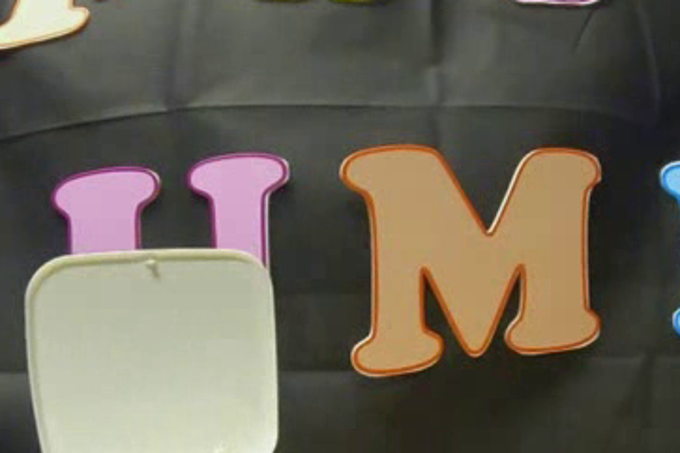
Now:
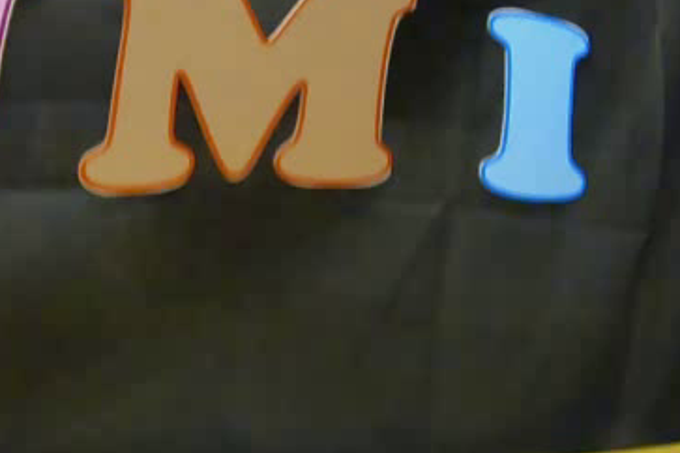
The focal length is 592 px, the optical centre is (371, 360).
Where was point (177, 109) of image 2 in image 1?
[425, 301]
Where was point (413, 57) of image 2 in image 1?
[604, 222]
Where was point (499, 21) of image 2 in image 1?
[670, 175]
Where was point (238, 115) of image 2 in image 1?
[474, 300]
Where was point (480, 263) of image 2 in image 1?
out of view
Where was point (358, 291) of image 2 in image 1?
[585, 433]
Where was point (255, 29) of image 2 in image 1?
[476, 221]
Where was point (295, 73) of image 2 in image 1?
[514, 258]
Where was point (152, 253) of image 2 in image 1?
[415, 415]
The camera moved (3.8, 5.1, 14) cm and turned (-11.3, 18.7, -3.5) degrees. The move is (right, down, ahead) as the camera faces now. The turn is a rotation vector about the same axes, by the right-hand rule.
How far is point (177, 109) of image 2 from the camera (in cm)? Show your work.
Match in image 1: (425, 301)
Lens distortion: too large to triangulate
Depth ≈ 49.3 cm
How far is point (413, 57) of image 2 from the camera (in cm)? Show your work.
Match in image 1: (604, 222)
Lens distortion: too large to triangulate
Depth ≈ 54.4 cm
